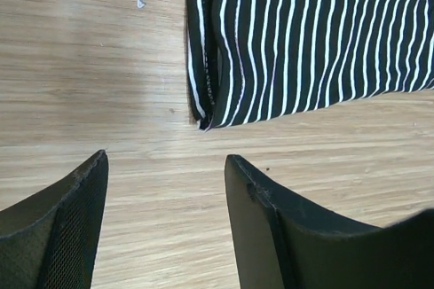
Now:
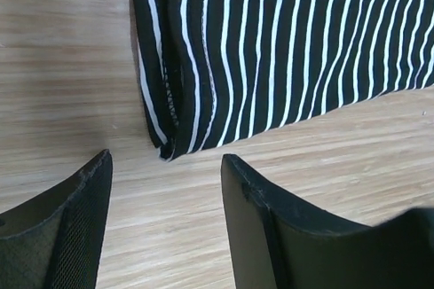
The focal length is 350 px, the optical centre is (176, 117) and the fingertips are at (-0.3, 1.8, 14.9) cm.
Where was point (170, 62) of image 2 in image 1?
[210, 53]
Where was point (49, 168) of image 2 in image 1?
[122, 141]
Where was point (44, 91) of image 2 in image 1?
[126, 81]
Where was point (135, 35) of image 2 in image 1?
[187, 31]
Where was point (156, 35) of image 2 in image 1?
[201, 32]
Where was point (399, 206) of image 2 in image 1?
[399, 211]
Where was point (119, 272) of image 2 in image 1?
[162, 241]
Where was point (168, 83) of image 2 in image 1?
[207, 70]
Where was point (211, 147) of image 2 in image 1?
[239, 123]
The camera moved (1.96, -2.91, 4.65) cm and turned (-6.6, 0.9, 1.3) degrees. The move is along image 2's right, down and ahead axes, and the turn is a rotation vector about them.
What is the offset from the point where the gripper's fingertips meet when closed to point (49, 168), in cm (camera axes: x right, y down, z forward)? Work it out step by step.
In image 1: (122, 141)
Lens distortion: small
Corrected for the turn = (122, 141) rotated by (6.6, -0.9, -1.3) degrees = (117, 102)
Shift in x = 117 − 49 = 68 px
Pixels from centre = 117 − 176 = -59 px
Depth = (focal length × move right − pixels from centre × move ahead) / shift = (350 × 1.96 − (-59) × 4.65) / 68 = (686 − (-274.35)) / 68 = 960.35 / 68 = 14.1 cm
Right of the camera = (x − centre x) × depth / focal length = (49 − 176) × 14.1 / 350 = -5.1 cm
Down from the camera = (y − centre y) × depth / focal length = (168 − 117) × 14.1 / 350 = 2.1 cm
Offset = (right, down, depth) − fingertips = (-5.1, 2.1, 14.1) − (-0.3, 1.8, 14.9) = (-4.8, 0.3, -0.8) cm
Would closing now pinch that exact spot? maybe
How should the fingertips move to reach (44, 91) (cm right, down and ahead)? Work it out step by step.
In image 1: (126, 81)
Lens distortion: small
Corrected for the turn = (126, 81) rotated by (6.6, -0.9, -1.3) degrees = (118, 41)
Shift in x = 118 − 44 = 74 px
Pixels from centre = 118 − 176 = -58 px
Depth = (focal length × move right − pixels from centre × move ahead) / shift = (350 × 1.96 − (-58) × 4.65) / 74 = (686 − (-269.7)) / 74 = 955.7 / 74 = 12.9 cm
Right of the camera = (x − centre x) × depth / focal length = (44 − 176) × 12.9 / 350 = -4.9 cm
Down from the camera = (y − centre y) × depth / focal length = (91 − 117) × 12.9 / 350 = -1.0 cm
Offset = (right, down, depth) − fingertips = (-4.9, -1.0, 12.9) − (-0.3, 1.8, 14.9) = (-4.6, -2.8, -2.0) cm
Would closing now pinch that exact spot? no
